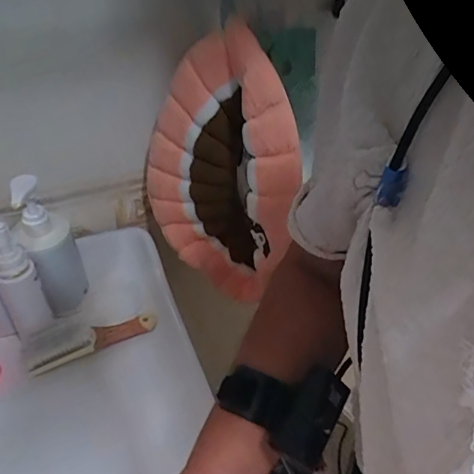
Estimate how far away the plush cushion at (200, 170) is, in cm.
62.7
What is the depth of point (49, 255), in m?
0.56
